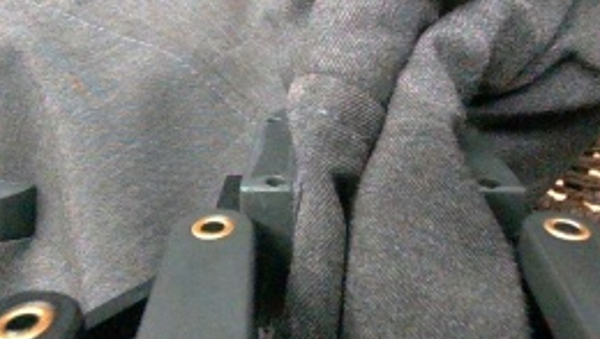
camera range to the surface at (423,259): 0.070 metres
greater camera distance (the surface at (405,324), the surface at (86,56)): The surface at (86,56)
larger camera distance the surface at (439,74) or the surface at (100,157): The surface at (100,157)
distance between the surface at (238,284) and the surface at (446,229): 0.030 metres
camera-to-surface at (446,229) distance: 0.072 metres
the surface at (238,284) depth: 0.064 metres
